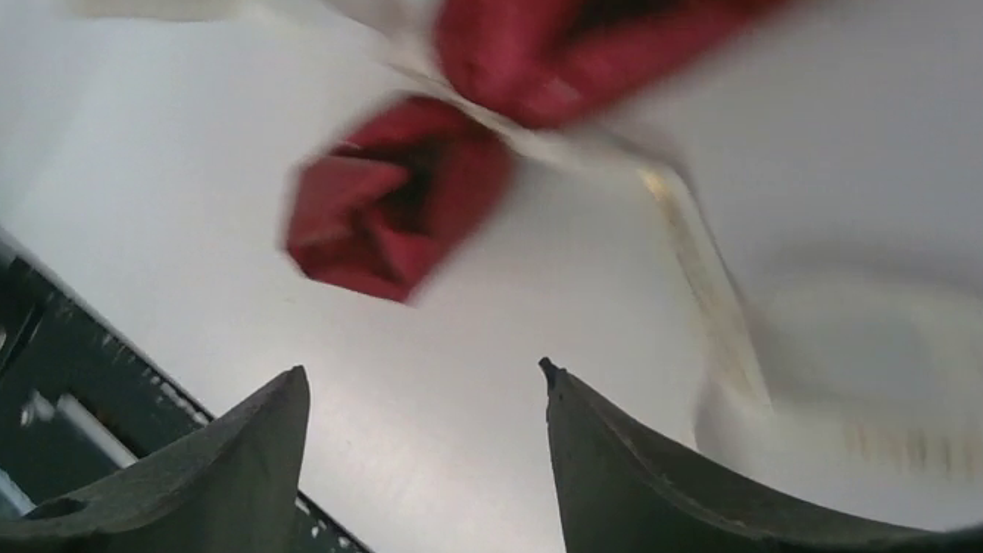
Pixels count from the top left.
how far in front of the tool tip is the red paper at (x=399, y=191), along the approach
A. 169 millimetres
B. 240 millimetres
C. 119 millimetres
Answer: C
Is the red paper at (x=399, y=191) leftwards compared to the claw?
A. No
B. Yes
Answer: B
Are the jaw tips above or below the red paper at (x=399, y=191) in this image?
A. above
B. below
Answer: B
